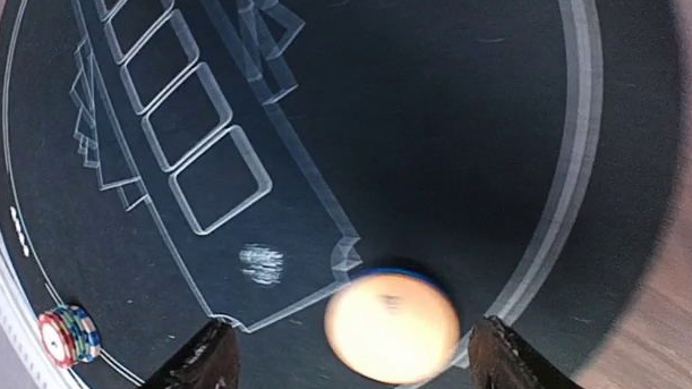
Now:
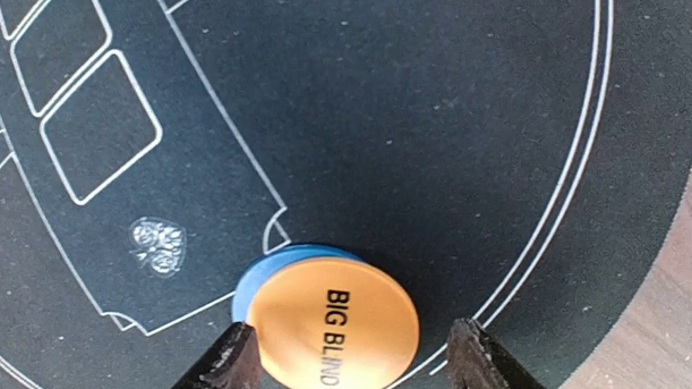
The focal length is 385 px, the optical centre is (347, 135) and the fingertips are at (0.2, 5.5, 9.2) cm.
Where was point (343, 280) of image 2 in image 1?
[401, 290]
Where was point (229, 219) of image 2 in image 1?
[317, 245]
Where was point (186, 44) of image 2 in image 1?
[287, 125]
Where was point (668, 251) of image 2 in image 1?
[664, 274]
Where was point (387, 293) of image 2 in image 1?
[433, 297]
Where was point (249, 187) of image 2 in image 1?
[330, 223]
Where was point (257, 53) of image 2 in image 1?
[336, 132]
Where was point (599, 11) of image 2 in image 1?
[580, 87]
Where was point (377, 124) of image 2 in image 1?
[421, 180]
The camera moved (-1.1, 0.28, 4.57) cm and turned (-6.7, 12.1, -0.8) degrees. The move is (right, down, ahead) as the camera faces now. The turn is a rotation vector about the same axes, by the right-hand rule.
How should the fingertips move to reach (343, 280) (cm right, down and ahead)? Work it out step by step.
Match in image 1: (401, 290)
Lens distortion: too large to triangulate
Estimated depth ≈ 9.2 cm
Right of the camera = (x - centre x) · depth / focal length = (343 - 347) · 9.2 / 385 = -0.1 cm
Down from the camera = (y - centre y) · depth / focal length = (280 - 135) · 9.2 / 385 = 3.5 cm
Offset = (right, down, depth) - fingertips = (-0.1, 3.5, 9.2) - (0.2, 5.5, 9.2) = (-0.3, -2.0, 0.0) cm
If I closed now, would that point be between the fingertips? maybe
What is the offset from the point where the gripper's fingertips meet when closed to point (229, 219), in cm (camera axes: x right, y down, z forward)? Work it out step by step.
Match in image 1: (317, 245)
Lens distortion: small
Corrected for the turn = (317, 245) rotated by (6.7, -12.1, 0.8) degrees = (233, 200)
Disparity in y = 200 - 219 = -19 px
Pixels from centre = 200 - 135 = 65 px
Depth = (focal length · move down - pixels from centre · move ahead) / disparity = (385 · 0.28 - 65 · 4.57) / (-19) = (107.8 - 297.05) / (-19) = -189.25 / (-19) = 10.0 cm
Right of the camera ≈ -3.2 cm
Down from the camera ≈ 2.3 cm
Offset = (right, down, depth) - fingertips = (-3.2, 2.3, 10.0) - (0.2, 5.5, 9.2) = (-3.4, -3.2, 0.8) cm
If I closed now, would that point be between the fingertips? no
